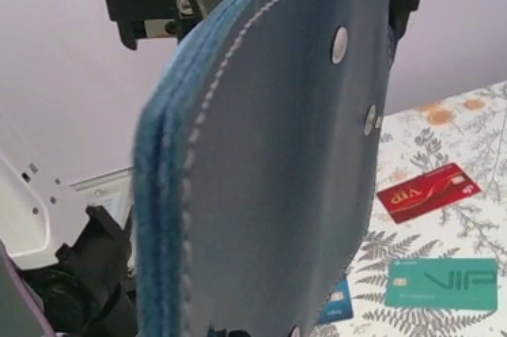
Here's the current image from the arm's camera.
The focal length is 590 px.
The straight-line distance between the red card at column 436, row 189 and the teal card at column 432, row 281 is 5 in.
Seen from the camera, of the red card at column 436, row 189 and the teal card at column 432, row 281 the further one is the red card.
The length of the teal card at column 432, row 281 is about 3 in.
